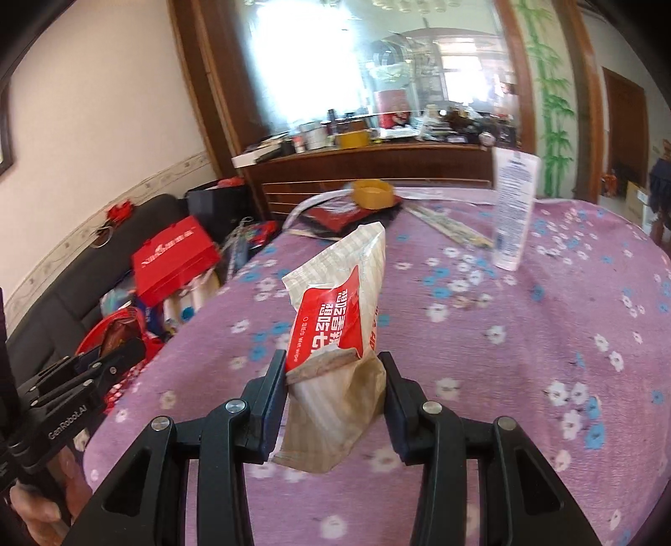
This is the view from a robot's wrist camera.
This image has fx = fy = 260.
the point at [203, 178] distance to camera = 141.8 cm.
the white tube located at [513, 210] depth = 24.6 cm.
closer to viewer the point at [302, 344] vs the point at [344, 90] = The point at [302, 344].
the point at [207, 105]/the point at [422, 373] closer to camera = The point at [422, 373].
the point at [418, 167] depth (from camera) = 68.9 cm.
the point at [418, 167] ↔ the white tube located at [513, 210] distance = 52.3 cm.
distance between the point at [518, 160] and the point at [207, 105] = 151.4 cm.
